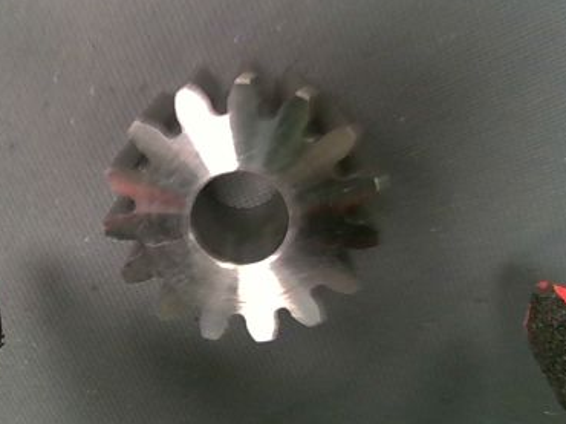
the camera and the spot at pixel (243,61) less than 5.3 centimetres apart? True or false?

false

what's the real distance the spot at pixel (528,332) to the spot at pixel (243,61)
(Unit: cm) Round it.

roughly 7 centimetres

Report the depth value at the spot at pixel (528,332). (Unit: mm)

roughly 110 millimetres

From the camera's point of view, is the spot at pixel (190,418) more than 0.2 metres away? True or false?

false

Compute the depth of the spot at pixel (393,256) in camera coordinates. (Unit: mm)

roughly 111 millimetres

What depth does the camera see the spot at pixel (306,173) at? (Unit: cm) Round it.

roughly 10 centimetres

